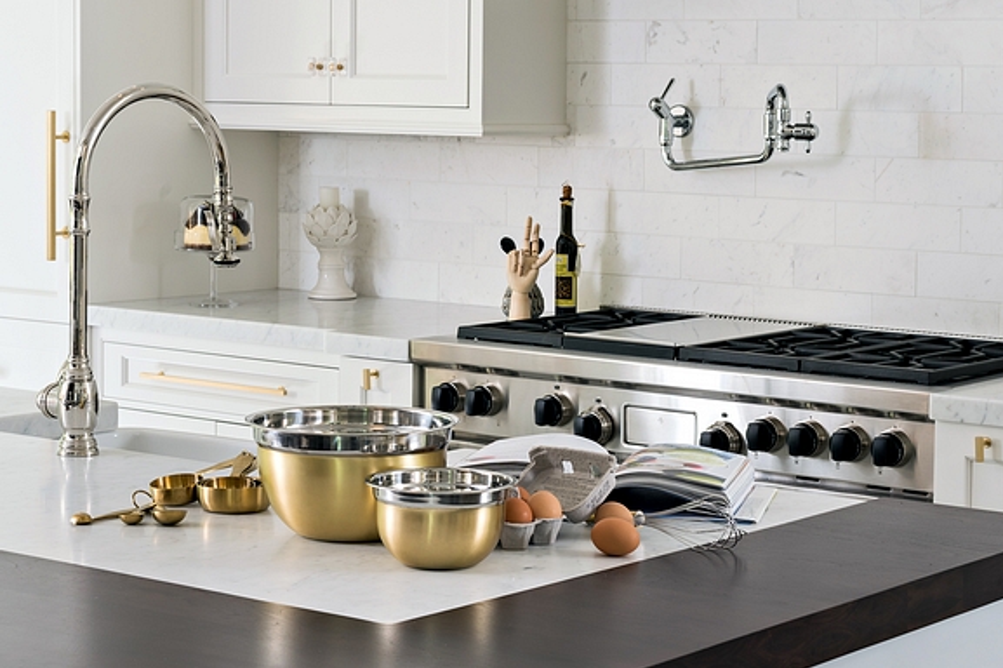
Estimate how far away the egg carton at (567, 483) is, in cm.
230.7
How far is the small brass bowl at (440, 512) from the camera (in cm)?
205.1
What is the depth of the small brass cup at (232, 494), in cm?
237.3
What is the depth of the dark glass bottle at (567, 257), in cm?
466.8
